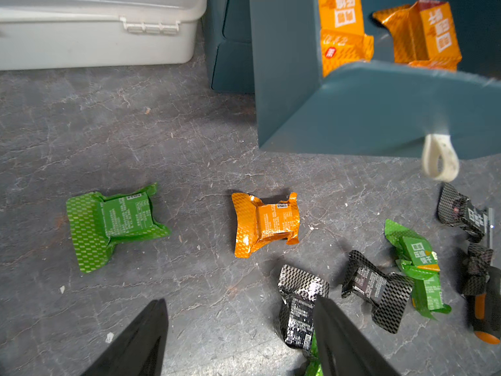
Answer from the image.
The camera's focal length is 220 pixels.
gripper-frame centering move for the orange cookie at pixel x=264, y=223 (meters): right by 0.032; down by 0.053
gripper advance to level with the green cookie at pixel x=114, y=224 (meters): 0.110
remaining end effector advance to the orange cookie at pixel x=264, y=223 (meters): 0.142
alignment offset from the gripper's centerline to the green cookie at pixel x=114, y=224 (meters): left by 0.116; down by 0.033
